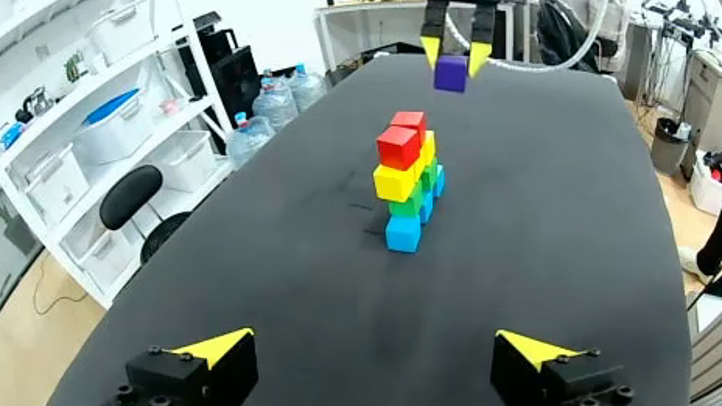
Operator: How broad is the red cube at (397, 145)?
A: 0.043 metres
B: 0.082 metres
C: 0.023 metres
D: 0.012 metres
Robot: A
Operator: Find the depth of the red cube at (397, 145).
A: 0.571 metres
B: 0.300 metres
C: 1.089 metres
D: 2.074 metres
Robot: B
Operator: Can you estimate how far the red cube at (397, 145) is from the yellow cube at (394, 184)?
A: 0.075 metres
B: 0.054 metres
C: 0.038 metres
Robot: C
